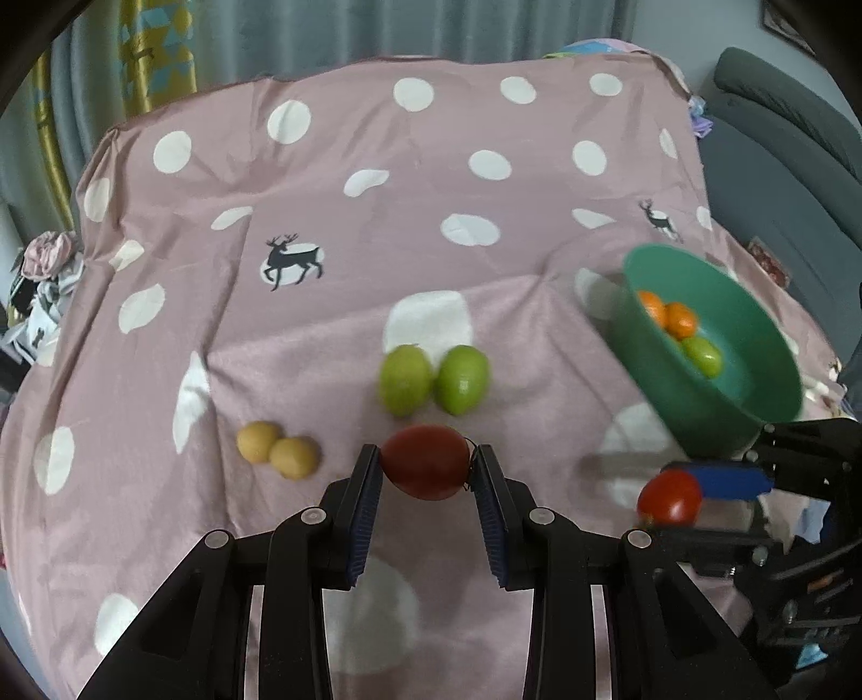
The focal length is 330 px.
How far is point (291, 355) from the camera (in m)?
0.213
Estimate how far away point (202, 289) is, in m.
0.271
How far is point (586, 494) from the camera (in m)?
0.180
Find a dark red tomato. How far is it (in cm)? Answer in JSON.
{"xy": [424, 462], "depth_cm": 10.5}
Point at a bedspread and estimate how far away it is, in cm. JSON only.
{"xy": [334, 162], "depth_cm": 41.6}
